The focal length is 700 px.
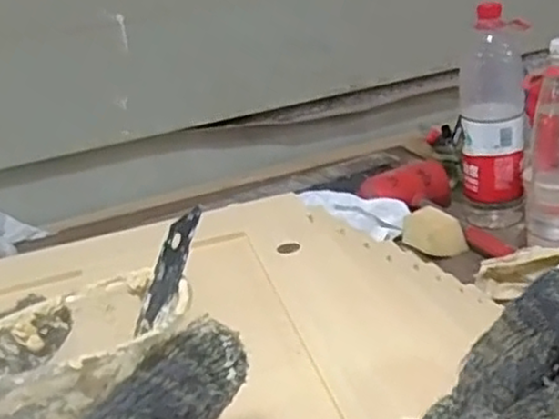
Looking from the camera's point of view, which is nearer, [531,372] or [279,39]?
[531,372]

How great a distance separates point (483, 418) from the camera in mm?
233

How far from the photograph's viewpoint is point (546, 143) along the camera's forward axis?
97.5 centimetres

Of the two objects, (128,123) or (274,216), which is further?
(128,123)

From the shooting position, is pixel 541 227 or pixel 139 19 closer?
pixel 541 227

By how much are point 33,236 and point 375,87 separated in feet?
2.259

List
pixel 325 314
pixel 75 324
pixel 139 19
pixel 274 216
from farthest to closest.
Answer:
pixel 139 19, pixel 274 216, pixel 325 314, pixel 75 324

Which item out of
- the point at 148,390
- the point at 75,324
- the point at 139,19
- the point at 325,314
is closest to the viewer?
the point at 148,390

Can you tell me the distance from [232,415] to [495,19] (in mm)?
754

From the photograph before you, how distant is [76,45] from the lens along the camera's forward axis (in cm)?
119.0

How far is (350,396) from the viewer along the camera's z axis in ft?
0.980

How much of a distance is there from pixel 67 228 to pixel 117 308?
101.8 centimetres

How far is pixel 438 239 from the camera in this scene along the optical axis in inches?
36.98

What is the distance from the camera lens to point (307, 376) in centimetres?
31.7

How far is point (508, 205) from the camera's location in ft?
3.276

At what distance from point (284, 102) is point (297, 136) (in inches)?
2.86

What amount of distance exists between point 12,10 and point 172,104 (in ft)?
0.955

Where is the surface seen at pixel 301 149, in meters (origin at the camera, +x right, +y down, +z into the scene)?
(0.044, -0.118, 1.374)

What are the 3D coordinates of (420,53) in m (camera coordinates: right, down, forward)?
(0.283, -0.315, 1.387)

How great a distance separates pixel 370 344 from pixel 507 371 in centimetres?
9.6

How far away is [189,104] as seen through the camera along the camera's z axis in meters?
1.280

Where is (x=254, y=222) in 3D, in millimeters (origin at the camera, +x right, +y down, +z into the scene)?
(-17, 9, 484)

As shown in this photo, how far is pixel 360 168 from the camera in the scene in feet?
3.852
